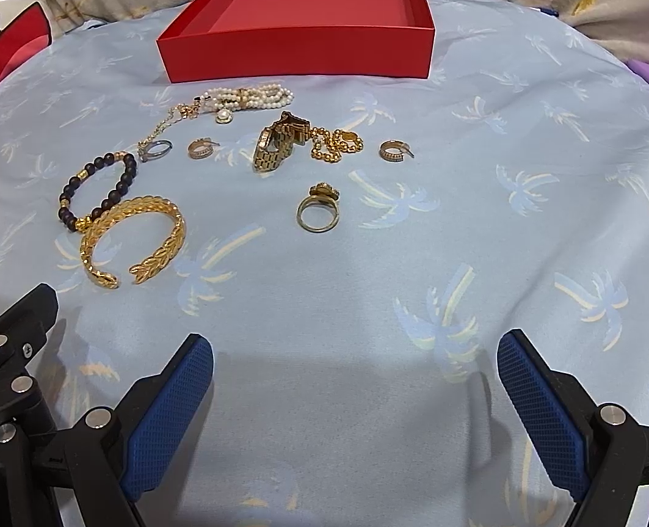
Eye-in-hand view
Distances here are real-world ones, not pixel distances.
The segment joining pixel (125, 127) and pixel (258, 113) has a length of 11.2 cm.
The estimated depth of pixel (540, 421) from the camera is 7.9 cm.
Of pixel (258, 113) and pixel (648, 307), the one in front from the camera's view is pixel (648, 307).
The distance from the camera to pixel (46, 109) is 30.9 cm.
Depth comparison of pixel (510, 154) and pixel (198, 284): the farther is pixel (510, 154).
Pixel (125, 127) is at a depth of 25.9 cm.
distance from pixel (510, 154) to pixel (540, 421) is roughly 19.1 cm
